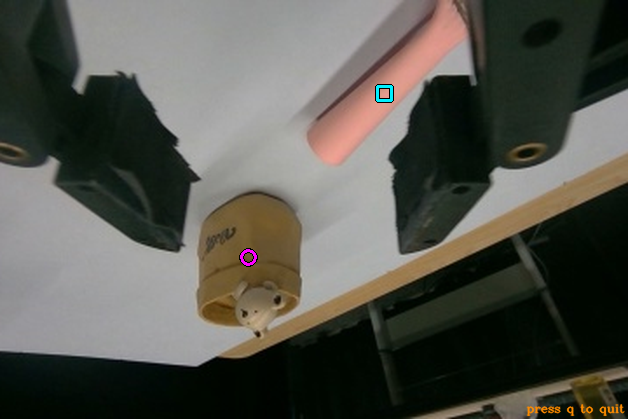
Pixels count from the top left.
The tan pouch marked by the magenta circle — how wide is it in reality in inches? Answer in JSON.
{"answer_in": 2.9}

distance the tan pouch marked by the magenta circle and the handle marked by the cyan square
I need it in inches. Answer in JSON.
{"answer_in": 5.5}

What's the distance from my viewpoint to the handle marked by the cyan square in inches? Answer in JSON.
{"answer_in": 7.9}

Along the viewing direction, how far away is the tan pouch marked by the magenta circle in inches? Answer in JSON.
{"answer_in": 10.2}

